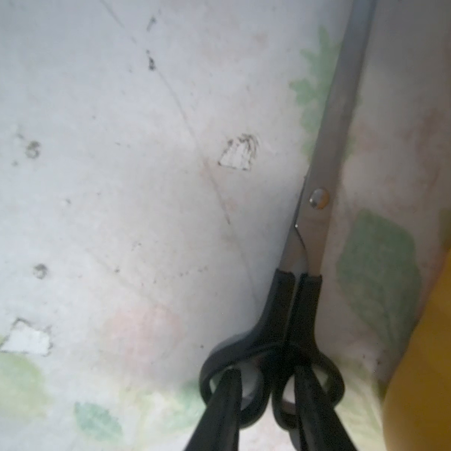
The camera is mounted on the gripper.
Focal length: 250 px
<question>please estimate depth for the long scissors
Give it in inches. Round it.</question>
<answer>4 inches</answer>
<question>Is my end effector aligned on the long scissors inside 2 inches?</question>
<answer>Yes</answer>
